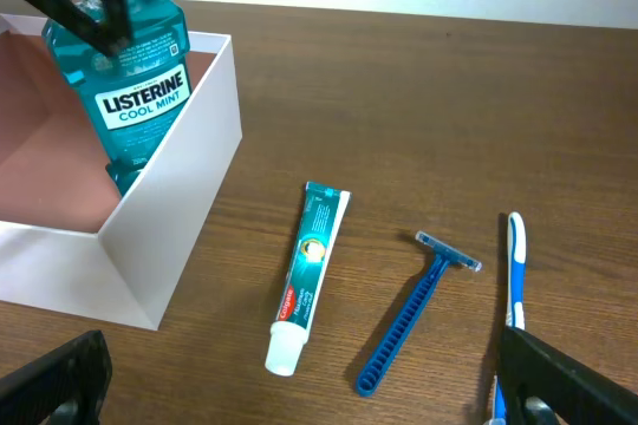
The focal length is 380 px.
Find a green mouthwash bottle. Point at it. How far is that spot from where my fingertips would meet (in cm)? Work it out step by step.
Where the fingertips would meet: at (292, 351), depth: about 9.5 cm
Green mouthwash bottle: at (132, 86), depth: about 22.3 cm
Forward = object depth - fingertip depth = 22.3 - 9.5 = 12.8 cm
Right of the fingertips: about -9.3 cm
Down from the fingertips: about -10.7 cm
Straight-line distance = sqrt(forward^2 + right^2 + down^2) = sqrt(12.8^2 + (-9.3)^2 + (-10.7)^2) = 19.1 cm
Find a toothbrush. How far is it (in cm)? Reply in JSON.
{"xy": [515, 231], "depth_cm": 26.5}
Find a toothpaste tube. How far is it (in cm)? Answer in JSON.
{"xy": [326, 201], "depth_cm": 28.3}
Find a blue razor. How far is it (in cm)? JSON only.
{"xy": [450, 255], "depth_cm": 25.2}
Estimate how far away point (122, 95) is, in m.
0.223
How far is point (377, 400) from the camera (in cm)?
20.3
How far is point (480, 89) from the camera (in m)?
0.412
